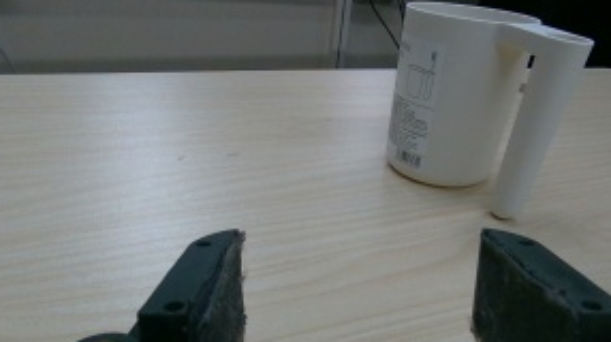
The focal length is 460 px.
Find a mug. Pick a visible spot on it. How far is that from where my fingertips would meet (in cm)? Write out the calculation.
Where the fingertips would meet: at (364, 254), depth ~ 11.2 cm
Mug: at (468, 43), depth ~ 23.1 cm
Forward = object depth - fingertip depth = 23.1 - 11.2 = 11.9 cm
Right of the fingertips ~ 6.4 cm
Down from the fingertips ~ -9.9 cm
Total distance = sqrt(forward**2 + right**2 + down**2) = sqrt(11.9**2 + 6.4**2 + (-9.9)**2) = 16.8 cm
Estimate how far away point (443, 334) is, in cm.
17.4
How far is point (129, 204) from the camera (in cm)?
22.9
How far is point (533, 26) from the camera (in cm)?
22.3
